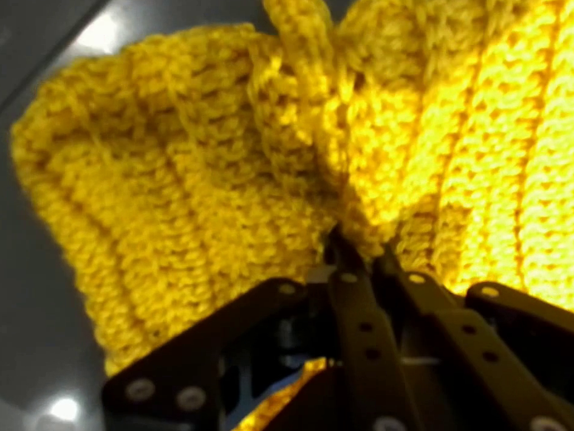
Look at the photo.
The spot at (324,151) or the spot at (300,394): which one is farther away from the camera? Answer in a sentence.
Depth comparison of the spot at (324,151) and the spot at (300,394): the farther is the spot at (324,151).
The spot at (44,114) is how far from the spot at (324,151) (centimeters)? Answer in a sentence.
The spot at (324,151) and the spot at (44,114) sit about 8.6 centimetres from each other.
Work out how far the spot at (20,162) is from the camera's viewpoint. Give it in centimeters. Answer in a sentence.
Along the camera's viewing axis, the spot at (20,162) is 13.7 centimetres out.
